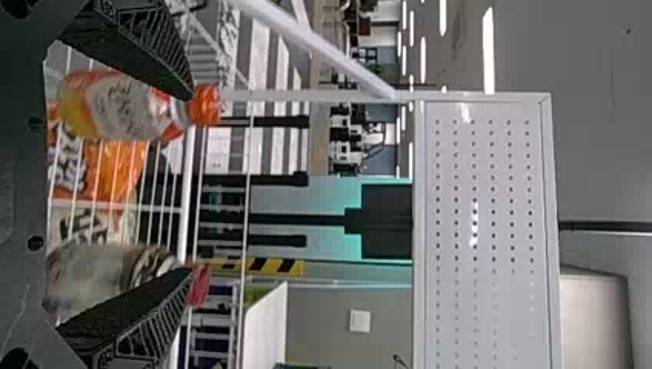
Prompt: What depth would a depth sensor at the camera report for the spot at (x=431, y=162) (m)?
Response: 0.47 m

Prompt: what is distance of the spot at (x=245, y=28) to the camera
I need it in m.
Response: 3.22 m

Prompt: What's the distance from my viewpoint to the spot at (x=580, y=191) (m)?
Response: 2.32 m

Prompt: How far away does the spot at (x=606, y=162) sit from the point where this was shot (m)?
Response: 2.11 m

